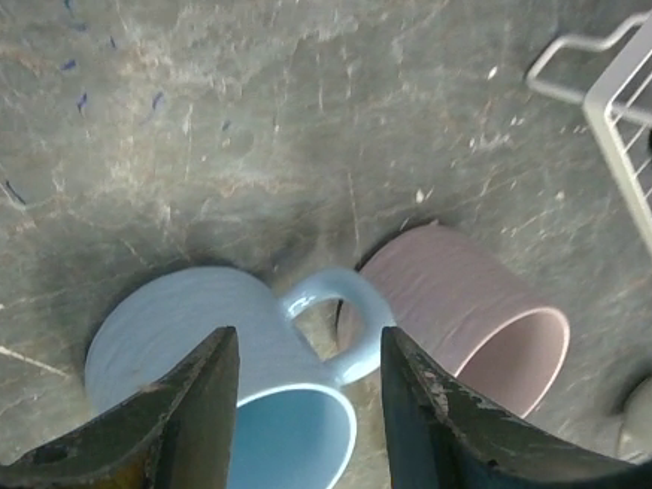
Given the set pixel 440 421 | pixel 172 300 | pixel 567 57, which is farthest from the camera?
pixel 567 57

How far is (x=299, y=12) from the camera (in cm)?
24.2

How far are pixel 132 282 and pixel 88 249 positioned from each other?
0.03m

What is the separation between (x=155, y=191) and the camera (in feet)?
0.80

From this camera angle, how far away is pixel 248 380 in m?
0.21

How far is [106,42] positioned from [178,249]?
9.3cm

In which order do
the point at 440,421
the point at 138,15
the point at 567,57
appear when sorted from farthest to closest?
the point at 567,57
the point at 138,15
the point at 440,421

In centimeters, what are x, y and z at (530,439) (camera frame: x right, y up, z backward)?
(2.8, -2.7, -7.9)

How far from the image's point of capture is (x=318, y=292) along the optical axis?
0.28 metres

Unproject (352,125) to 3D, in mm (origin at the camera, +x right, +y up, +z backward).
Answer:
(13, 57, -282)

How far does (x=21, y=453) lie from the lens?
0.27 meters

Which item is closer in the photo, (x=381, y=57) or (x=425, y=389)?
(x=425, y=389)

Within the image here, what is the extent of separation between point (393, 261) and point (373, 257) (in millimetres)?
13

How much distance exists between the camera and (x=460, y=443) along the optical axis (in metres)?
0.07

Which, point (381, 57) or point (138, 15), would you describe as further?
point (381, 57)

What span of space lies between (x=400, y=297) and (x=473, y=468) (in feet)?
0.77

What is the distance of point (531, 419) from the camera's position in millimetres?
535

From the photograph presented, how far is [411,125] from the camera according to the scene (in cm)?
30.0

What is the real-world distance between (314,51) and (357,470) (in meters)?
0.30

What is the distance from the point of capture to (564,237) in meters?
0.42

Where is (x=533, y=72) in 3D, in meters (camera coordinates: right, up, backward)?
(0.114, 0.095, -0.323)

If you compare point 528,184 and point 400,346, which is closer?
point 400,346

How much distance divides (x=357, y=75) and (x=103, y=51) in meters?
0.11
